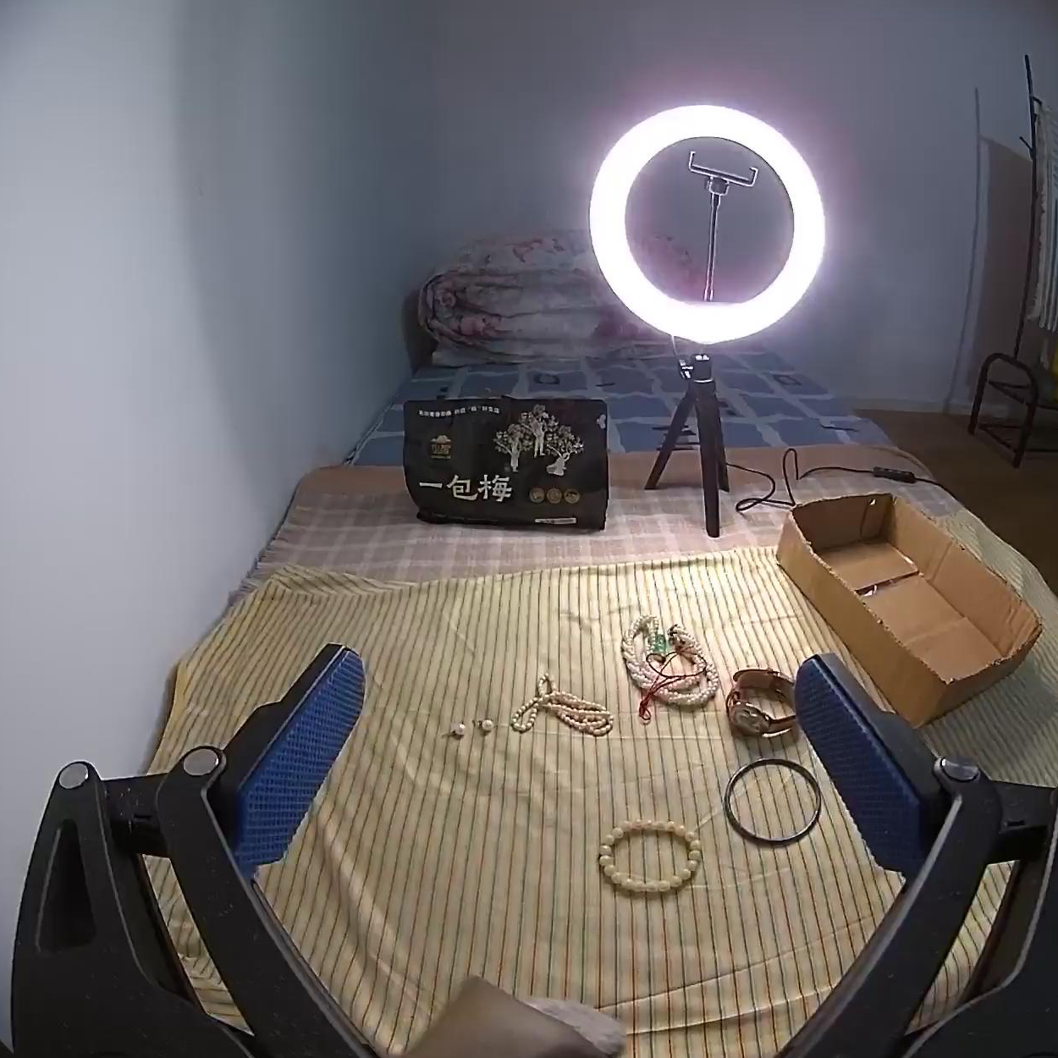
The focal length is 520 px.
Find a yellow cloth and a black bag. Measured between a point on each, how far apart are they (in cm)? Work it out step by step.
Yellow cloth: pixel (438, 862), depth ≈ 26.5 cm
Black bag: pixel (480, 461), depth ≈ 58.0 cm
Difference across the image ≈ 27.5 cm
Depth difference = 58.0 − 26.5 = 31.5 cm
Straight-line distance = √(difference across the image² + depth difference²) = √(27.5² + 31.5²) = 41.8 cm
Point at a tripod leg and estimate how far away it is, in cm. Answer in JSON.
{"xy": [687, 399], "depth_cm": 59.0}
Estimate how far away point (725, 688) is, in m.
0.39
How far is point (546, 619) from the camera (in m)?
0.47
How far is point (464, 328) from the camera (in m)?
1.21
